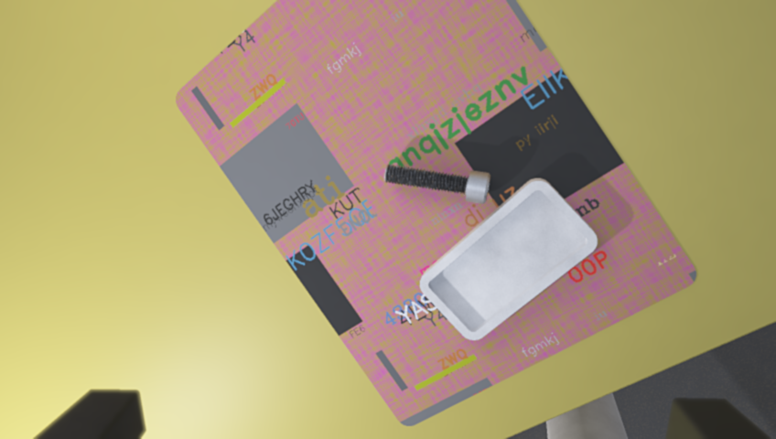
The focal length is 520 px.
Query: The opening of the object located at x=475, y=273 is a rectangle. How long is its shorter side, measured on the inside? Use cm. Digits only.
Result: 5.7
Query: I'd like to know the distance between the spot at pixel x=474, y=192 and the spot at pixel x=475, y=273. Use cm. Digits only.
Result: 7.3
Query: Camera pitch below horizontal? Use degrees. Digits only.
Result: 72
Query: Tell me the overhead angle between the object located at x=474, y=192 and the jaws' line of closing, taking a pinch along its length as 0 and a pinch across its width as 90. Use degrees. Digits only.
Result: 7
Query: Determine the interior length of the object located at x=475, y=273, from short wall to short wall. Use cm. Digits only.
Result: 12.1
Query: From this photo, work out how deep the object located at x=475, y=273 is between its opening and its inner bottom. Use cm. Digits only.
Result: 0.8
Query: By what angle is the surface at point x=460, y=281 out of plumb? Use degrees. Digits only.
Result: 90
